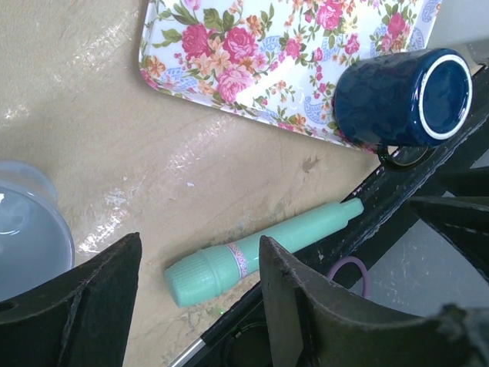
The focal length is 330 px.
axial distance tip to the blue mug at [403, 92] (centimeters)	15.6
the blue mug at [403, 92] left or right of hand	right
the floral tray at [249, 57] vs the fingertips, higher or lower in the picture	higher
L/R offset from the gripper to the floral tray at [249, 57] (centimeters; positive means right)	3.7
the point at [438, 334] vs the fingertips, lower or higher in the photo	lower
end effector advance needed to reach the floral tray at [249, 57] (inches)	7.8
